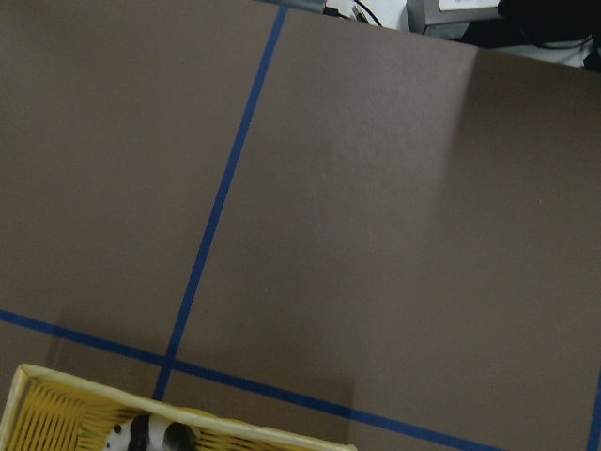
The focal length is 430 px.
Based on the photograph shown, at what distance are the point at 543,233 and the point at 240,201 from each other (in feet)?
1.001

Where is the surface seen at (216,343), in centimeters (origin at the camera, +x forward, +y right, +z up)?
(42.4, -8.2, -11.7)

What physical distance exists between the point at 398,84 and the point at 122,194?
314mm

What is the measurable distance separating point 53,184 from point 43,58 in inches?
5.78

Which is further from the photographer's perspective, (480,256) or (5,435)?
(480,256)

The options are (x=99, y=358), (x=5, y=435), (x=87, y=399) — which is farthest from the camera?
(x=99, y=358)

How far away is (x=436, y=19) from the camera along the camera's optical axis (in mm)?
509

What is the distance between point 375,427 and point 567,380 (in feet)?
0.615

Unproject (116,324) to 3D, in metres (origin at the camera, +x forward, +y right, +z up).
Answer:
(0.430, -0.182, -0.100)

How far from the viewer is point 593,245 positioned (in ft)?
1.398

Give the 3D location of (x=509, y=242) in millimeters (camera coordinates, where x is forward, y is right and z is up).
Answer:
(430, 207, -19)

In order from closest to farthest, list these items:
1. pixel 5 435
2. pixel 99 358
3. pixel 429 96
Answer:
pixel 5 435 < pixel 99 358 < pixel 429 96

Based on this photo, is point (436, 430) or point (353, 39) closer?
point (436, 430)

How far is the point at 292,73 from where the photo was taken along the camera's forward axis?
0.468 metres

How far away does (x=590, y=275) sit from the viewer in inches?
16.60

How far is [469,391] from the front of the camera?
0.409m

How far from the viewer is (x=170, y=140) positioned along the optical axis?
46.0 cm

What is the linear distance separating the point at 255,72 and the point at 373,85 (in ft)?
0.417

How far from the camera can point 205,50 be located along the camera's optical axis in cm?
47.6

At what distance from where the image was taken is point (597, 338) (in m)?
0.412

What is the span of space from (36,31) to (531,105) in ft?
1.802

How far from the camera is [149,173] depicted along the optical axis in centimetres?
45.5

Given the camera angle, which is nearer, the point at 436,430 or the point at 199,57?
the point at 436,430
